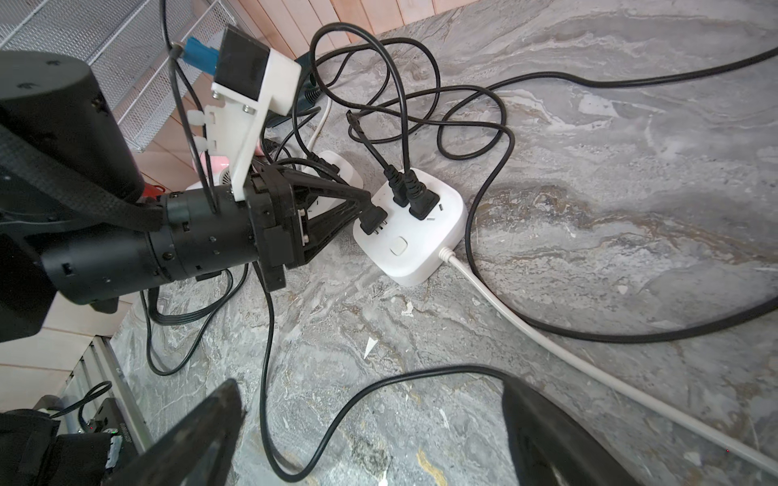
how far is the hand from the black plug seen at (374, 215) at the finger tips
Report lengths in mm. 178 mm
